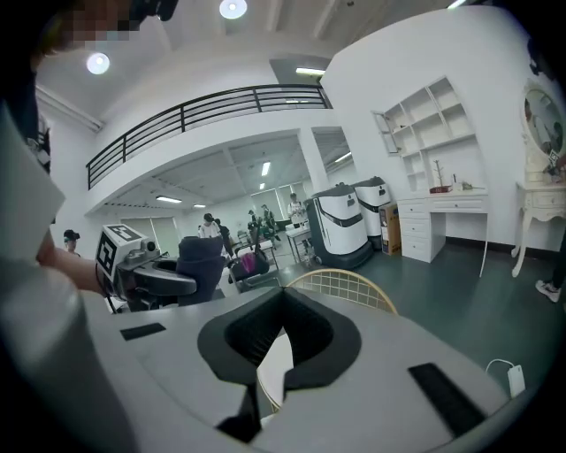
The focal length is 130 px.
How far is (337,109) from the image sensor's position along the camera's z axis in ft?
7.43

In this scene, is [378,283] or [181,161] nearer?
[378,283]

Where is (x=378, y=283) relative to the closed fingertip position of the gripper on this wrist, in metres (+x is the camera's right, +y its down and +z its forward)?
(1.009, 0.607, 1.067)

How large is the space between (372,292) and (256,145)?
11.432 feet

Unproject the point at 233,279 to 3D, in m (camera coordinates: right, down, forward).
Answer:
(-0.573, 0.638, 1.359)

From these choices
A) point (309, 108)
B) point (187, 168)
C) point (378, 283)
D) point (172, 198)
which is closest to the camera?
point (378, 283)

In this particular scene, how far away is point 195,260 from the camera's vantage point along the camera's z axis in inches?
6.78

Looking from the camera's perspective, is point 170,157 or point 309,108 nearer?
point 170,157

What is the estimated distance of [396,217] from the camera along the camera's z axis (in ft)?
4.78

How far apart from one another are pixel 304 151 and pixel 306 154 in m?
0.08

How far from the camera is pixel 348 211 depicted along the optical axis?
1.57m

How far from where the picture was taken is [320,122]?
2.32m

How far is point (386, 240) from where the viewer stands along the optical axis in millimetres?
1566

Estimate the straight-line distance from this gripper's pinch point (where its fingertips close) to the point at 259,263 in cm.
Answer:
141.7

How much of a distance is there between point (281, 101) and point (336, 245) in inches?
120.85

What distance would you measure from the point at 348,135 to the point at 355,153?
419mm

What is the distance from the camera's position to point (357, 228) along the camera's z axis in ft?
5.30

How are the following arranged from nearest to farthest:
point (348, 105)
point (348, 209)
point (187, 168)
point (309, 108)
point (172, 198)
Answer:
point (348, 209), point (348, 105), point (309, 108), point (187, 168), point (172, 198)

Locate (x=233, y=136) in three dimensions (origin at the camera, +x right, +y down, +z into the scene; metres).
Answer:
(-0.878, -1.468, 2.001)

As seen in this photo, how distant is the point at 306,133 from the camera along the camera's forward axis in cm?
227.1

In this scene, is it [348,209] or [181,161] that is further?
[181,161]

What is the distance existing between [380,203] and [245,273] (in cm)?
205.2

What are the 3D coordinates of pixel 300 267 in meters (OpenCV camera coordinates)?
(0.262, 0.778, 2.176)

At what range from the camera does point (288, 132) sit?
229.9cm

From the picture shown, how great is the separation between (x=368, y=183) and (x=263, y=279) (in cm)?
223.2

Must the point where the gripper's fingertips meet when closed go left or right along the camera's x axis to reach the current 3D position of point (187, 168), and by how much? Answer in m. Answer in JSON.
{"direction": "left", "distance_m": 2.351}

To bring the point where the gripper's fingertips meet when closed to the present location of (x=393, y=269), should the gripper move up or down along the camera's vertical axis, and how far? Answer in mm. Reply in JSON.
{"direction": "down", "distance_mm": 508}
